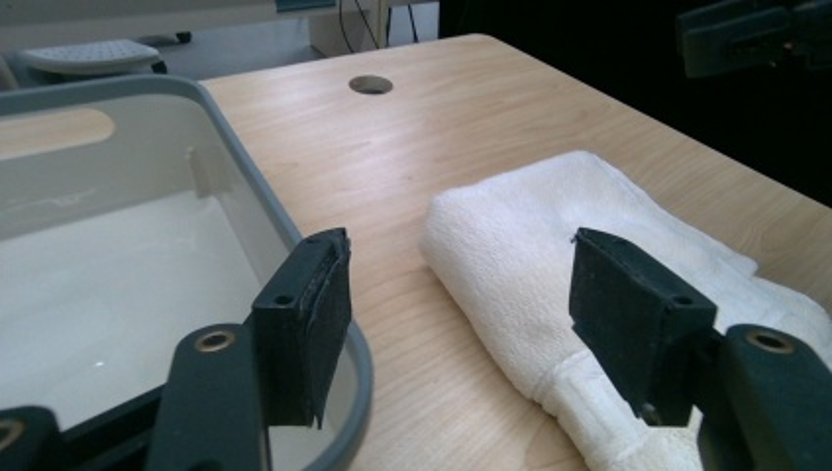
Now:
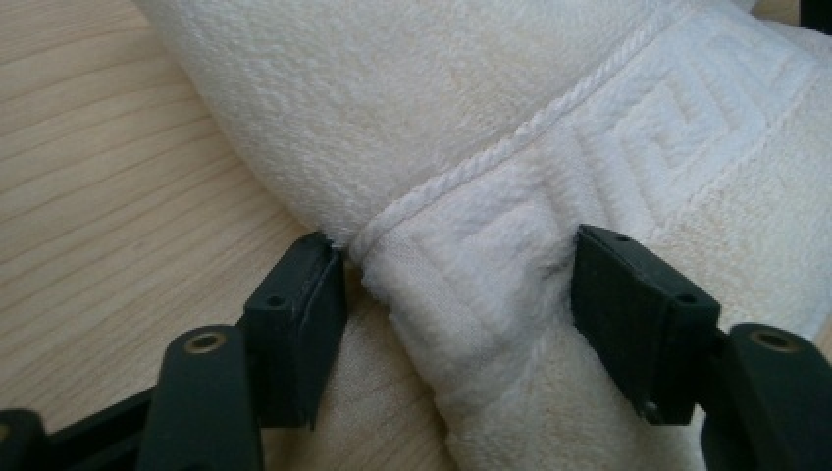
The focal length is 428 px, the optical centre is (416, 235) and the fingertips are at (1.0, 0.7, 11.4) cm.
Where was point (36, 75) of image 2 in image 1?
[380, 296]
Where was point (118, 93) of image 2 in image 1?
[414, 305]
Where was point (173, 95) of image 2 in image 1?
[438, 306]
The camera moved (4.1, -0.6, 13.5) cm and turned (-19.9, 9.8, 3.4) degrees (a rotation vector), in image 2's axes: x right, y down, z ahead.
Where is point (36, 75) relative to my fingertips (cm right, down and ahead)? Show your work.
Same point in image 1: (380, 296)
Lens distortion: small
Without the rotation = (380, 296) rotated by (19.9, -9.8, -3.4) degrees = (302, 149)
Disparity in x = 302 − 36 = 266 px
Pixels from centre = 302 − 416 = -114 px
Depth = (focal length × move right − pixels from centre × move ahead) ÷ disparity = (428 × 4.1 − (-114) × 13.5) ÷ 266 = (1754.8 − (-1539)) ÷ 266 = 3293.8 ÷ 266 = 12.4 cm
Right of the camera = (x − centre x) × depth ÷ focal length = (36 − 416) × 12.4 ÷ 428 = -11.0 cm
Down from the camera = (y − centre y) × depth ÷ focal length = (75 − 235) × 12.4 ÷ 428 = -4.6 cm
From the fingertips = (right, down, depth) − fingertips = (-11.0, -4.6, 12.4) − (1.0, 0.7, 11.4) = (-12.0, -5.3, 1.0) cm
Would closing now pinch that exact spot? no
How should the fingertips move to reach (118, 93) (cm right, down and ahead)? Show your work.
Same point in image 1: (414, 305)
Lens distortion: small
Without the rotation = (414, 305) rotated by (19.9, -9.8, -3.4) degrees = (339, 157)
Disparity in x = 339 − 118 = 221 px
Pixels from centre = 339 − 416 = -77 px
Depth = (focal length × move right − pixels from centre × move ahead) ÷ disparity = (428 × 4.1 − (-77) × 13.5) ÷ 221 = (1754.8 − (-1039.5)) ÷ 221 = 2794.3 ÷ 221 = 12.6 cm
Right of the camera ≈ -8.9 cm
Down from the camera ≈ -4.3 cm
From the fingertips = (right, down, depth) − fingertips = (-8.9, -4.3, 12.6) − (1.0, 0.7, 11.4) = (-9.9, -5.0, 1.2) cm
Would closing now pinch that exact spot? no
